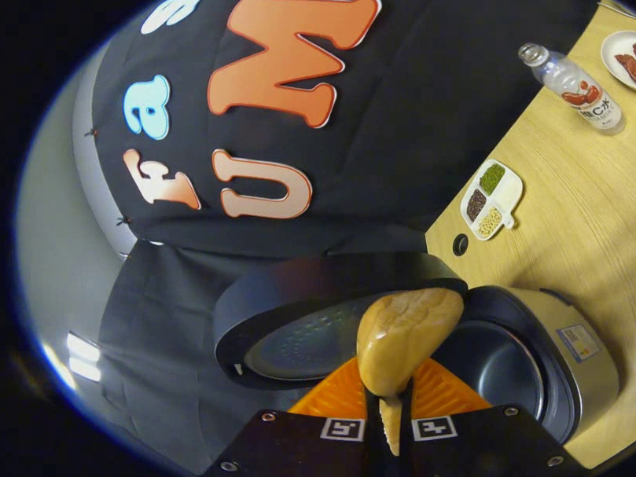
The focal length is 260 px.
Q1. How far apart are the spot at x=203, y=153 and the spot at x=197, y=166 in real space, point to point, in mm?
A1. 47 millimetres

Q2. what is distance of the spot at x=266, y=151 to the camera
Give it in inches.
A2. 22.7 inches

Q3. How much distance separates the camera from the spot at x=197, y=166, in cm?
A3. 59.9 centimetres

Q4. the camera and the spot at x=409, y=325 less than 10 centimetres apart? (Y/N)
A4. Y

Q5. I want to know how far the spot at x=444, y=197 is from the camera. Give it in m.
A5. 0.627 metres

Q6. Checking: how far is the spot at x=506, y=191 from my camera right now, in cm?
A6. 37.7 centimetres

